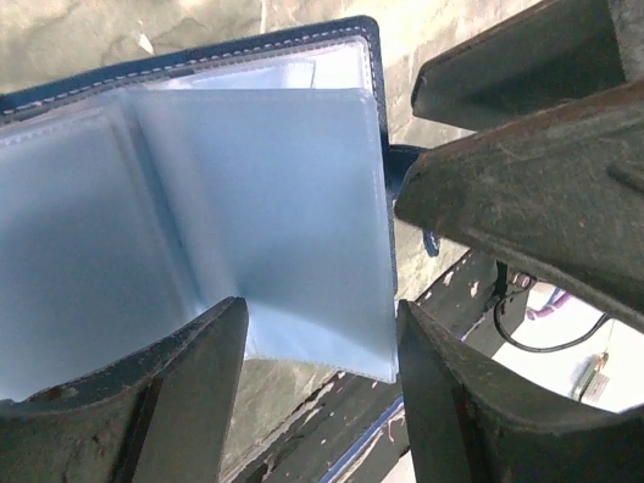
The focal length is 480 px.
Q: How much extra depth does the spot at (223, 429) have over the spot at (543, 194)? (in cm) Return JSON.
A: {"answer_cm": 4.4}
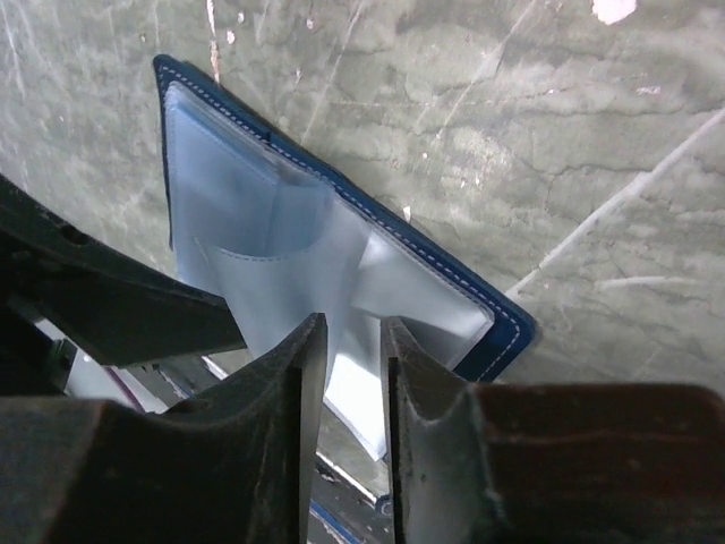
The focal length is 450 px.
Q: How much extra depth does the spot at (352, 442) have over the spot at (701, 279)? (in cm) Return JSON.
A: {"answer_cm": 12.4}
